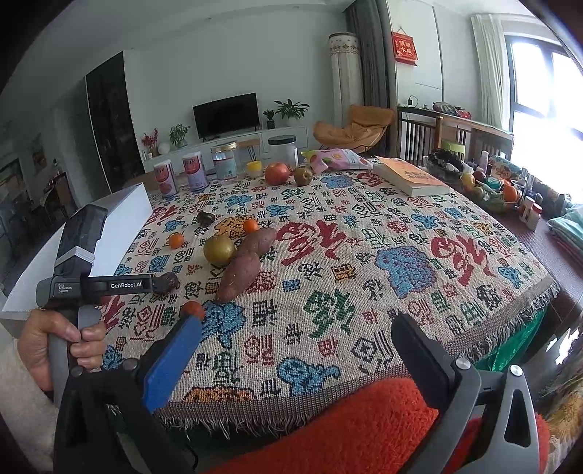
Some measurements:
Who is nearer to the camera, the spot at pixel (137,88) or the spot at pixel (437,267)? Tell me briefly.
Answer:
Pretty sure it's the spot at pixel (437,267).
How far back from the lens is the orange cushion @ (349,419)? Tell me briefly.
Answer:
13.1 centimeters.
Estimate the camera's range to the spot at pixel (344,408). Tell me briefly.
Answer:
Close to 14.8 centimeters.
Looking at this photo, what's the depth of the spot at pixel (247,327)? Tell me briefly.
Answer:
Estimated at 25.2 centimeters.
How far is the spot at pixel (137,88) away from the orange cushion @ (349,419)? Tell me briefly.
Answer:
Roughly 375.5 centimeters in a straight line.
